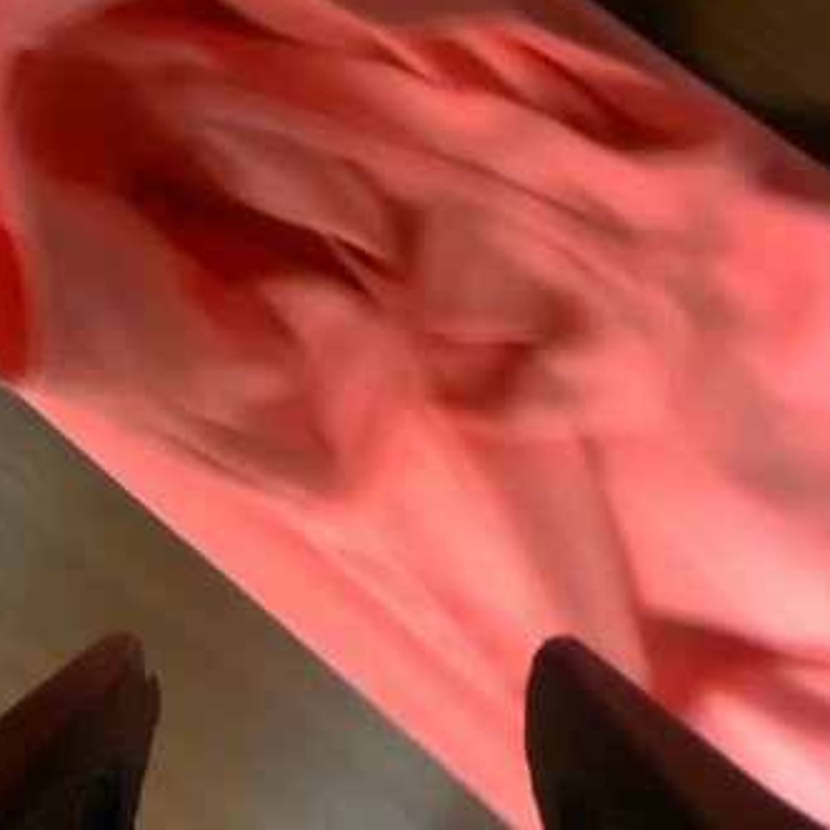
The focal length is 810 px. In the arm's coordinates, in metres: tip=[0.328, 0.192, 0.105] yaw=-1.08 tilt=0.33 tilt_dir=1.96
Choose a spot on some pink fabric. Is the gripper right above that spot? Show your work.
Pink fabric: at (521, 366)
Going straight down, the gripper lands at: (480, 377)
Error right in the image ≈ 0.009 m
Error up in the image ≈ 0.003 m
Image right, in the arm's axes = (cos(yaw), sin(yaw)) = (cos(-1.08), sin(-1.08)) = (0.471, -0.882)
Image up, in the arm's axes = (-sin(yaw), cos(yaw)) = (0.882, 0.471)
Move = error right × image right + error up × image up = 0.009 × (0.471, -0.882) + 0.003 × (0.882, 0.471) = (0.007, -0.007) m
New position = tip + move = (0.328, 0.192) + (0.007, -0.007) = (0.335, 0.185) m
Length of the move = √(0.007² + (-0.007)²) = 0.010 m
Lined up (within 0.02 m)? 0.010 < 0.02, so yes
